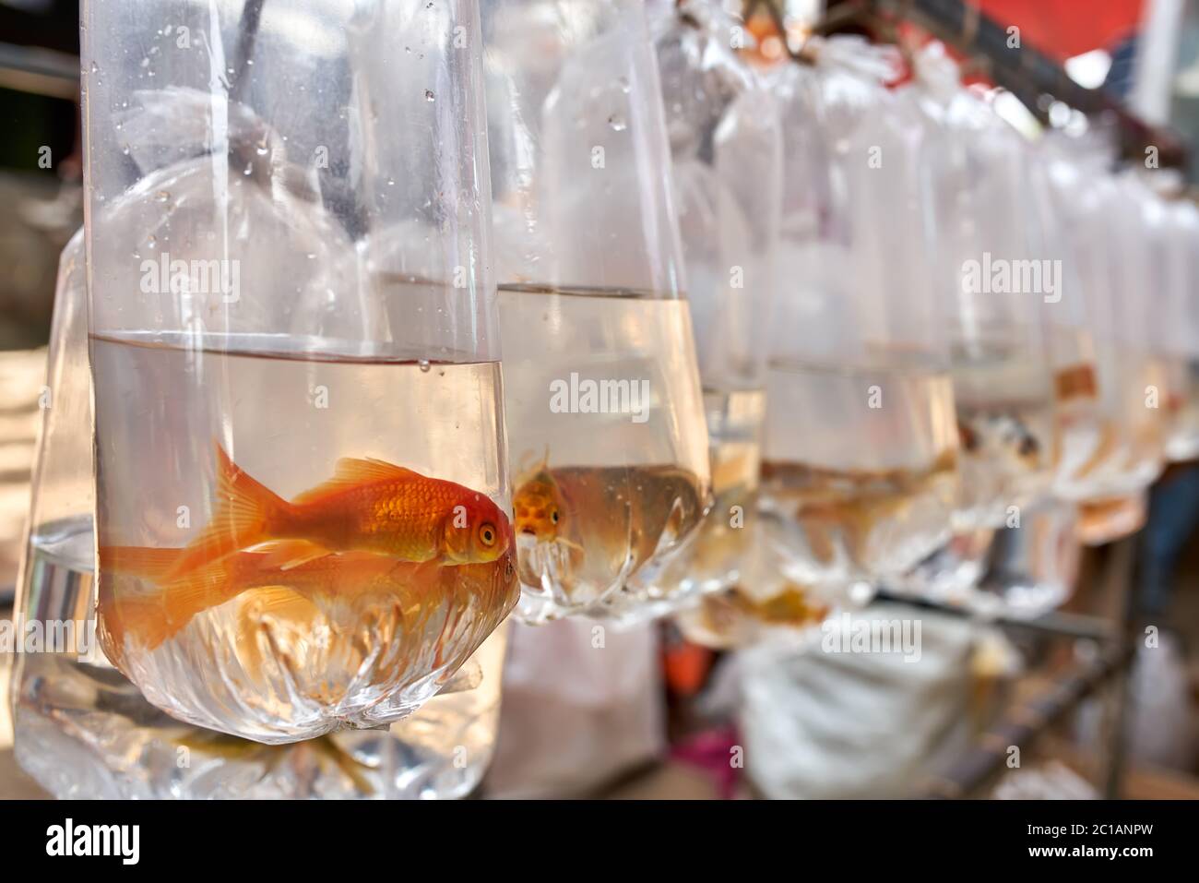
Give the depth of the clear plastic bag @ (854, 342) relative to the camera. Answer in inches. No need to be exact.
That's 28 inches.
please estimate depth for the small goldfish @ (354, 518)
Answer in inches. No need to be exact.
It's about 16 inches away.
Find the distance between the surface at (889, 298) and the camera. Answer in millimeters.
Its depth is about 739 millimeters.
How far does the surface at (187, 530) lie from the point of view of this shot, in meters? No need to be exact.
Approximately 0.42 meters.
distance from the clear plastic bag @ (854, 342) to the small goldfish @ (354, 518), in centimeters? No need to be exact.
My estimate is 36 centimeters.
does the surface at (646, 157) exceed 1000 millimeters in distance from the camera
no
